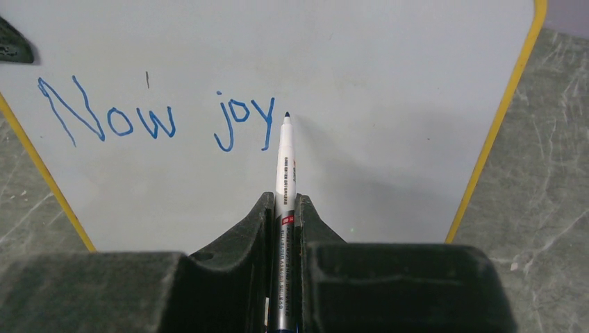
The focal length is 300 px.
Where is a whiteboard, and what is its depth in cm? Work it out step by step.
Location: (160, 87)
Edge pixels: (13, 126), (497, 126)
Size in the image = 497 - 13 = 484 px
Actual size ≈ 34.9 cm
Depth = focal length × actual size / size in the image = 300 × 34.9 / 484 = 21.6 cm
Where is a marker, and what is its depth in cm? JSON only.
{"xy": [280, 309], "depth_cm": 9.7}
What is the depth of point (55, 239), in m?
0.351
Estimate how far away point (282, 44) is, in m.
0.184
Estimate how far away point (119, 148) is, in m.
0.223
